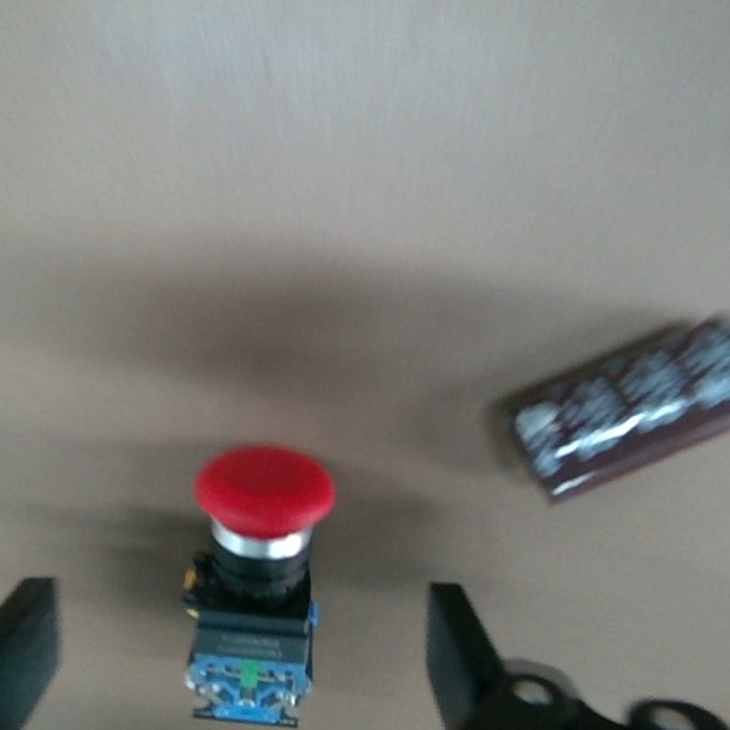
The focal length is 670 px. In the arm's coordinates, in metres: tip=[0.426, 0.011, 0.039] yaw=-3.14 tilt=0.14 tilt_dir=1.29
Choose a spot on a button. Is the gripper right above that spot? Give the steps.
Button: pixel (258, 584)
Spot straight below the gripper: (254, 562)
Gap right in the picture ≈ 0.001 m
Gap up in the picture ≈ -0.008 m
Picture right, in the arm's axes = (cos(yaw), sin(yaw)) = (cos(-3.14), sin(-3.14)) = (-1.000, -0.002)
Picture up, in the arm's axes = (-sin(yaw), cos(yaw)) = (0.002, -1.000)
Move = gap right · picture right + gap up · picture up = 0.001 · (-1.000, -0.002) + (-0.008) · (0.002, -1.000) = (-0.001, 0.008) m
New position = tip + move = (0.426, 0.011) + (-0.001, 0.008) = (0.425, 0.019) m
Distance to move = √((-0.001)² + 0.008²) = 0.008 m
Lined up (within 0.02 m)? 0.008 < 0.02, so yes
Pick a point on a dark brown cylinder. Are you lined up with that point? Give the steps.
Dark brown cylinder: pixel (642, 406)
Spot straight below the gripper: (254, 562)
Gap right in the picture ≈ 0.099 m
Gap up in the picture ≈ 0.044 m
Picture right, in the arm's axes = (cos(yaw), sin(yaw)) = (cos(-3.14), sin(-3.14)) = (-1.000, -0.002)
Picture up, in the arm's axes = (-sin(yaw), cos(yaw)) = (0.002, -1.000)
Move = gap right · picture right + gap up · picture up = 0.099 · (-1.000, -0.002) + 0.044 · (0.002, -1.000) = (-0.099, -0.044) m
New position = tip + move = (0.426, 0.011) + (-0.099, -0.044) = (0.327, -0.033) m
Distance to move = √((-0.099)² + (-0.044)²) = 0.108 m
Lined up (within 0.02 m)? 0.108 ≥ 0.02, so no
